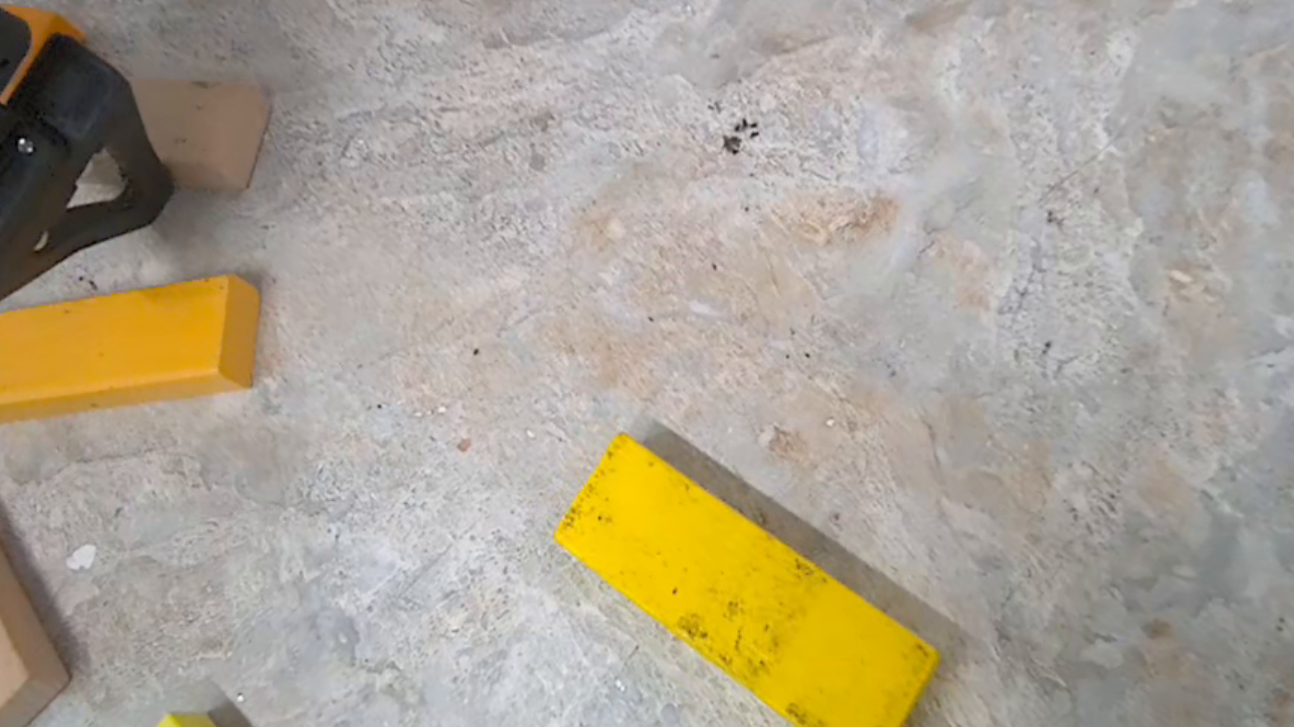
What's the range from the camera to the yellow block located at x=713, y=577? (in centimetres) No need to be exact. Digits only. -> 24
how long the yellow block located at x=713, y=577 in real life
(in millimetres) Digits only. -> 90
